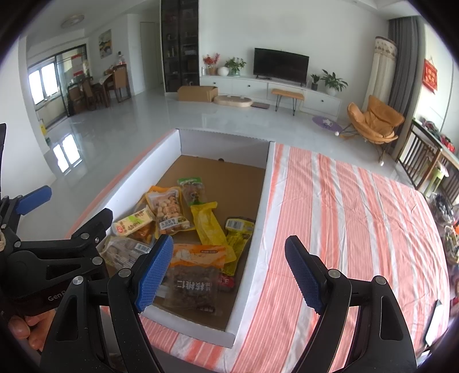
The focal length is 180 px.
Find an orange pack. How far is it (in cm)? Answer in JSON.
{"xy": [198, 255], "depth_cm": 28.9}
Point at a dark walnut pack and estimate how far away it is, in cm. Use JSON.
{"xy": [192, 290], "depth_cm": 24.7}
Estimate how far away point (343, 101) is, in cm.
211.6
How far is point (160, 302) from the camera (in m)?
0.24
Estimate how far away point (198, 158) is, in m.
0.55
